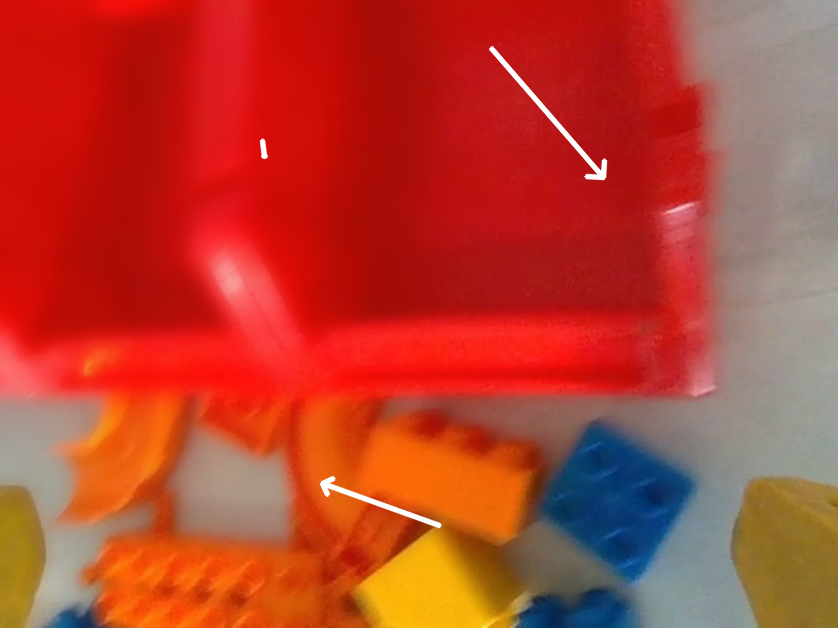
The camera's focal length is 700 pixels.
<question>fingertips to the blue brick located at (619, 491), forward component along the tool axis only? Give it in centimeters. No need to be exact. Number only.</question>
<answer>7</answer>
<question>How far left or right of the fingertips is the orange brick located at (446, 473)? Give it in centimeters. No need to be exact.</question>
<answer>right by 2</answer>
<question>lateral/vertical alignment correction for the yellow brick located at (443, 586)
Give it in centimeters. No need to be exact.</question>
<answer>right by 2 / down by 10</answer>
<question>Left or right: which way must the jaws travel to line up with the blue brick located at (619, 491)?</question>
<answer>right</answer>
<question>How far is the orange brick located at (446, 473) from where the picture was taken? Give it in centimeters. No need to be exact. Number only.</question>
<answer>20</answer>
